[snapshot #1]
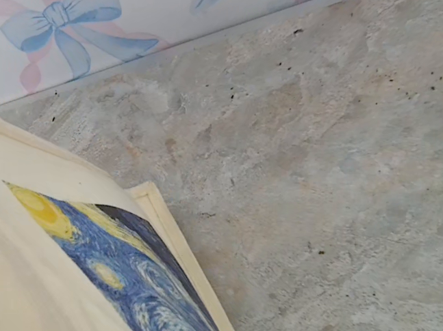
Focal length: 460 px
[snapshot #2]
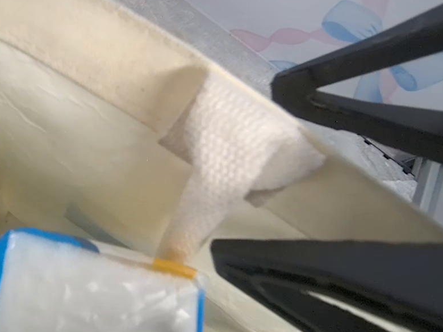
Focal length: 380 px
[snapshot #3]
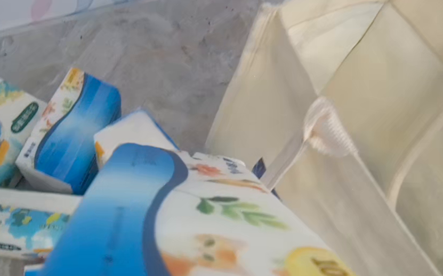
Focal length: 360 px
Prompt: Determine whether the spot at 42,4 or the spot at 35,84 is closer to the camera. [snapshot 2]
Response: the spot at 42,4

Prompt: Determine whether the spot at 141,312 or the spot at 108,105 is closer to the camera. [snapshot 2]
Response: the spot at 141,312

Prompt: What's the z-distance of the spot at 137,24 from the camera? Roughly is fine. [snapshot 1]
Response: 51 centimeters

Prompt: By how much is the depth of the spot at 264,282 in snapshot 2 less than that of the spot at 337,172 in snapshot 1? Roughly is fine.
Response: 30 centimeters

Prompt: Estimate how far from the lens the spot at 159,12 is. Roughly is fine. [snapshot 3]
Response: 63 centimeters

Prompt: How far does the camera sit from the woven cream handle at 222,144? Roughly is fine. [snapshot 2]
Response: 11 centimeters

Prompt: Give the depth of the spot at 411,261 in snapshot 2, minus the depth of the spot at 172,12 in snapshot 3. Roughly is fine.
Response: -54 centimeters

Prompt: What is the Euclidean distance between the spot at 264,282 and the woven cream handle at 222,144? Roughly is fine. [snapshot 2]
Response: 4 centimeters

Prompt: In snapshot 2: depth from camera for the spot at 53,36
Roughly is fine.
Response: 11 centimeters

